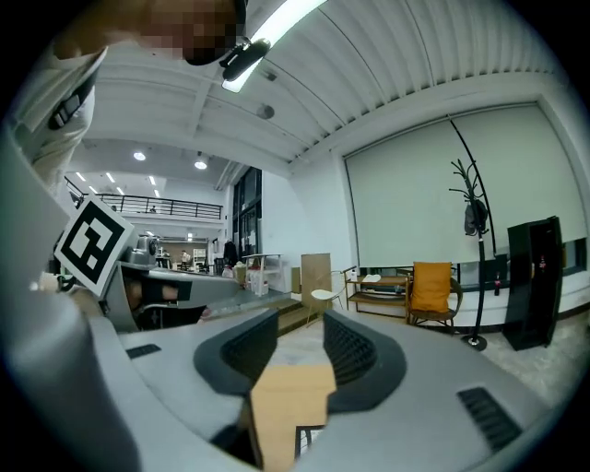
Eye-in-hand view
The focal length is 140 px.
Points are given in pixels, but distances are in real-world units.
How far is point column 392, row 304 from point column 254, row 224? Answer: 4.71m
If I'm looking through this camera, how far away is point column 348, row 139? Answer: 1.89m
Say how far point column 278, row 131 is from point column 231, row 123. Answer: 0.77m
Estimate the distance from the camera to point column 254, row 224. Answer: 4.98m
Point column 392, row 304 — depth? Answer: 1.19m
